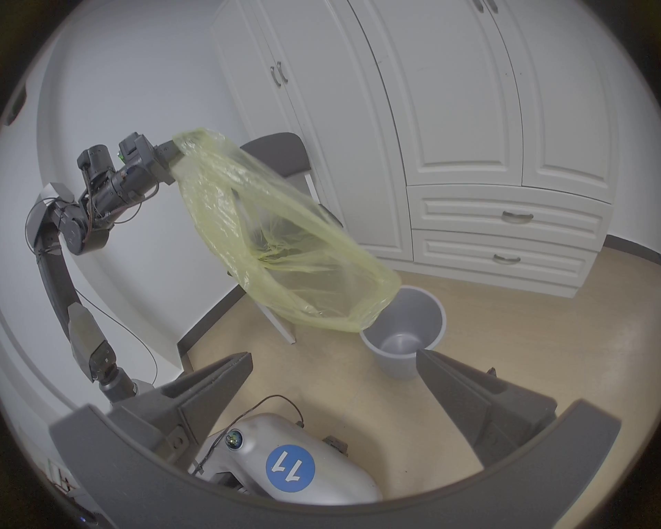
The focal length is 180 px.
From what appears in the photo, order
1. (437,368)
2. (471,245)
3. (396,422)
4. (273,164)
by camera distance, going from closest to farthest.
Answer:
(437,368)
(396,422)
(471,245)
(273,164)

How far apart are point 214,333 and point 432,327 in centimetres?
117.0

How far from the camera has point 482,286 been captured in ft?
2.113

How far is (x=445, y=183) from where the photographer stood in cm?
51.1

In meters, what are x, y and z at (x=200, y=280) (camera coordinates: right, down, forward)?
(-0.800, 0.095, 0.948)

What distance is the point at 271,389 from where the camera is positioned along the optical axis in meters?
0.598

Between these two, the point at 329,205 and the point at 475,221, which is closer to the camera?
the point at 475,221

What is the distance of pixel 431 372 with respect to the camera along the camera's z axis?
0.244 feet

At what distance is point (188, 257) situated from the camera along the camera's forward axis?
0.872m

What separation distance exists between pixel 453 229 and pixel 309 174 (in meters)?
0.651

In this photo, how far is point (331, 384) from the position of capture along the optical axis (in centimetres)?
56.2

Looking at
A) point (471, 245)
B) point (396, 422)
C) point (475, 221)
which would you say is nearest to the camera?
point (396, 422)

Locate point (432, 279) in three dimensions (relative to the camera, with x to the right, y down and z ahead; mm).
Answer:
(489, 67, 785)

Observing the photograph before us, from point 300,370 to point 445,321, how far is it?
0.553 meters

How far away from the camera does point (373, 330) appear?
0.541m

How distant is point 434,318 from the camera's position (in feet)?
1.461

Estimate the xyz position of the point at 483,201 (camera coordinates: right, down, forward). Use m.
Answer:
(0.506, -0.210, 0.463)

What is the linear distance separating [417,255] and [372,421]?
0.678 m

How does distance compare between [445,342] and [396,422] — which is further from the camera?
[445,342]

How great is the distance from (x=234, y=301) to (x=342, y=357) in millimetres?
882

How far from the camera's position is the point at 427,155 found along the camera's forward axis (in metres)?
0.490

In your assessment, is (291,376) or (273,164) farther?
(273,164)

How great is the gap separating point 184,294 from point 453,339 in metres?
1.359
